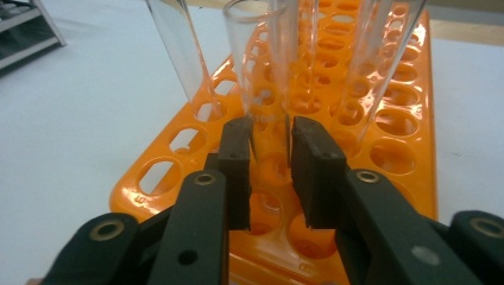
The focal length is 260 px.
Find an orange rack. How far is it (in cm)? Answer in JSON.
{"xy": [282, 253], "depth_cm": 8.7}
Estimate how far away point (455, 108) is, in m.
0.20
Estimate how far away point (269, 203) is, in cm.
9.0
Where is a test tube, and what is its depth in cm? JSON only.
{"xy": [184, 48], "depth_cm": 10.9}
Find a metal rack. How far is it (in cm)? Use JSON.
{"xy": [30, 33], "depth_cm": 27.8}
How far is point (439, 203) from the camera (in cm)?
15.0
